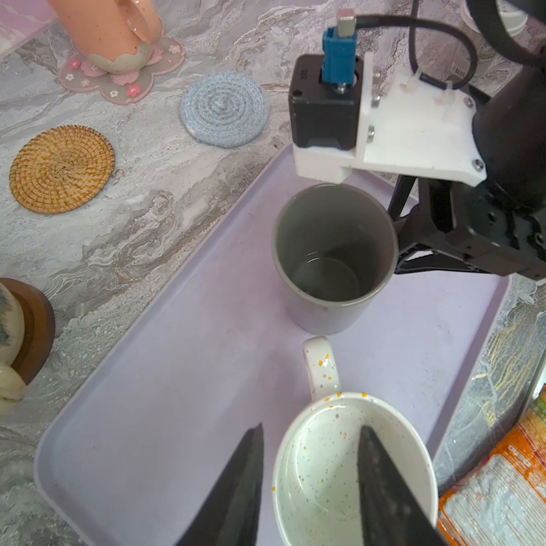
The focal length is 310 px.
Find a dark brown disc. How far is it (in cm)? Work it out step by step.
Position in the image: (36, 312)
Opposite edges: (23, 282), (37, 372)
Size in the image = √((37 - 23)² + (372 - 282)²) = 91 px
Actual size ≈ 8.0 cm
Depth = focal length · actual size / size in the image = 310 · 8.0 / 91 = 27.3 cm
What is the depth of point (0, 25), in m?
0.405
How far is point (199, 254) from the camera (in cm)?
30.0
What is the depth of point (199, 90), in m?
0.376
